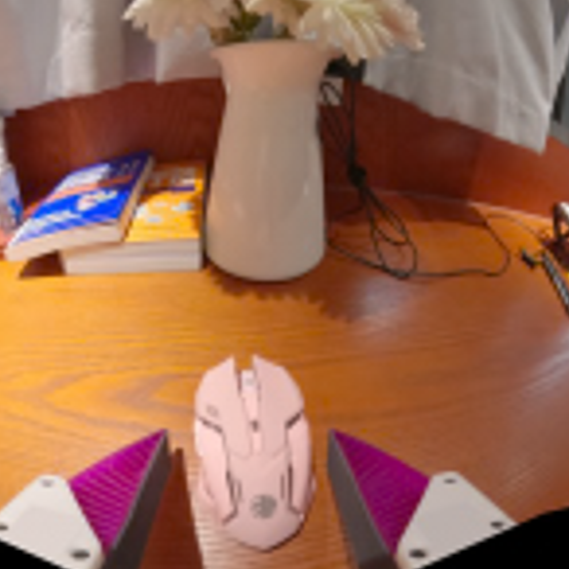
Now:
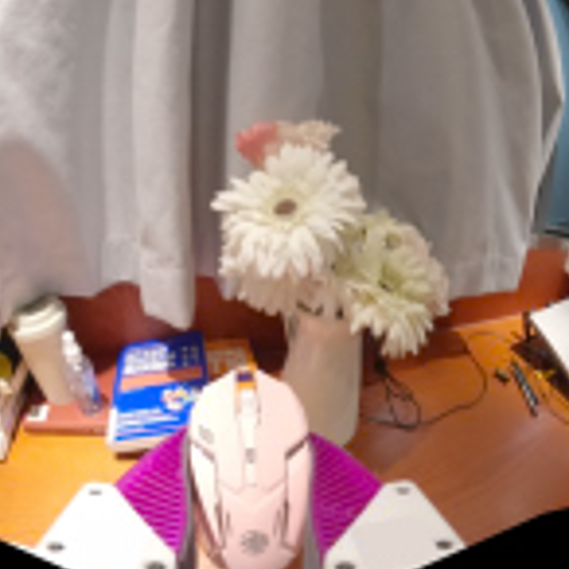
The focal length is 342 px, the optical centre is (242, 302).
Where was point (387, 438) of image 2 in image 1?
[372, 282]
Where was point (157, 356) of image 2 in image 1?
[95, 173]
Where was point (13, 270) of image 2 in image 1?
out of view
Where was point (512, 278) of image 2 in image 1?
[537, 137]
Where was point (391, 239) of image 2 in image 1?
out of view
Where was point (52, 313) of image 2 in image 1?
out of view
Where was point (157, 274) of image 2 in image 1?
[71, 43]
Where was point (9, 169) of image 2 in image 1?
out of view
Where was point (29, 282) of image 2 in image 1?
out of view
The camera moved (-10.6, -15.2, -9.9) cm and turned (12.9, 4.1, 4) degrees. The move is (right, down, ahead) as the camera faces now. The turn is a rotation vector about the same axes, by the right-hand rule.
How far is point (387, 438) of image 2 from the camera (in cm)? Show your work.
Same point in image 1: (372, 282)
Lens distortion: too large to triangulate
Depth by eye ≈ 43.8 cm
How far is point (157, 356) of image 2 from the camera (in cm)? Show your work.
Same point in image 1: (95, 173)
Lens distortion: too large to triangulate
Depth by eye ≈ 52.7 cm
